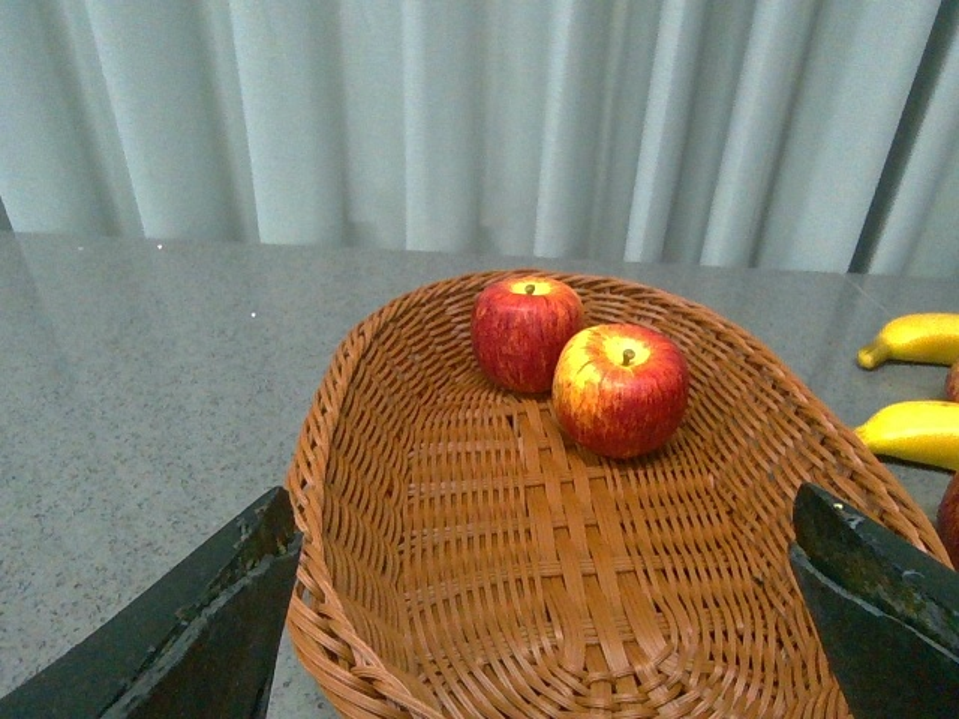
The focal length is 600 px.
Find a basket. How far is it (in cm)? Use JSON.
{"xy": [495, 569], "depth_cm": 26.1}
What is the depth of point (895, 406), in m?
0.355
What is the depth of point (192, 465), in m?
0.335
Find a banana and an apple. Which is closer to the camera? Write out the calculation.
Banana: pixel (914, 337), depth ≈ 45.2 cm
Apple: pixel (621, 382), depth ≈ 29.2 cm
Comparison: 29.2 < 45.2
Closer to the camera: apple
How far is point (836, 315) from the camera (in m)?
0.542
